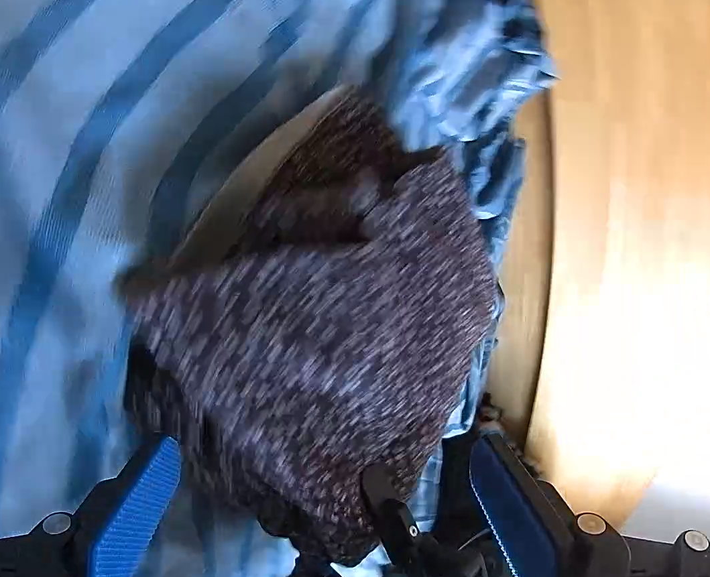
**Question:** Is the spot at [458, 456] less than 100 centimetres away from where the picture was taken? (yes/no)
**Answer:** Yes

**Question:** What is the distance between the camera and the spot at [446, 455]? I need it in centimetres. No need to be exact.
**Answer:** Estimated at 62 centimetres.

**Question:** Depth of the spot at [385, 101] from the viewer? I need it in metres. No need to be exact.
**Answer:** 0.30 metres from the camera.

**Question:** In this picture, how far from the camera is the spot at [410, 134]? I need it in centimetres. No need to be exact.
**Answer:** It's about 34 centimetres away.

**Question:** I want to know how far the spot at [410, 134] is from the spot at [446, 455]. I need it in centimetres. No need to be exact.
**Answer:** Straight line: 50 centimetres.

